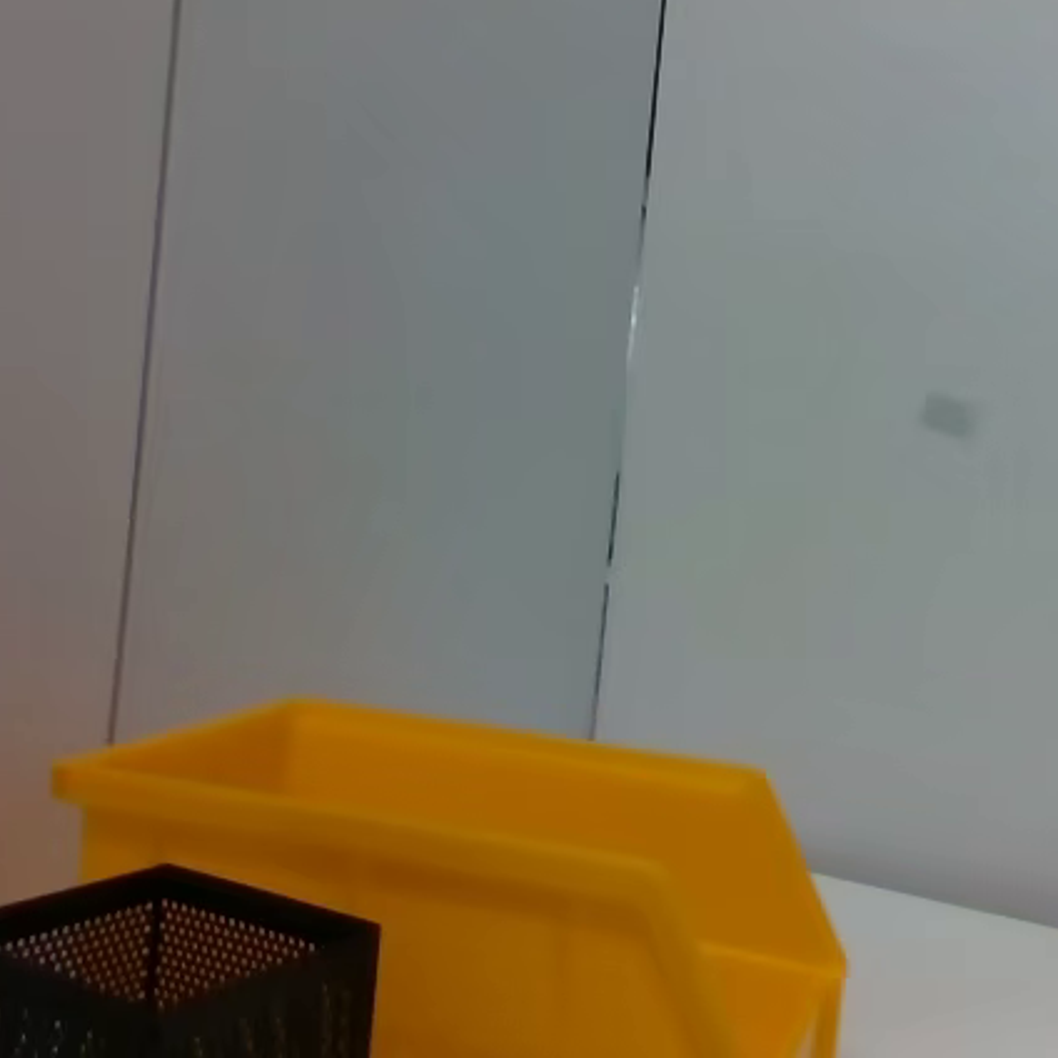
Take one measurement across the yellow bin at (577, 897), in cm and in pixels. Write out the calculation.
Physical size ≈ 24.5 cm
Edges: (83, 839), (838, 952)
Size in pixels = √((838 - 83)² + (952 - 839)²) = 763 px
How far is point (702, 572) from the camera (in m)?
0.91
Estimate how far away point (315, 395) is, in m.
0.66
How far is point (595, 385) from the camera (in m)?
0.90
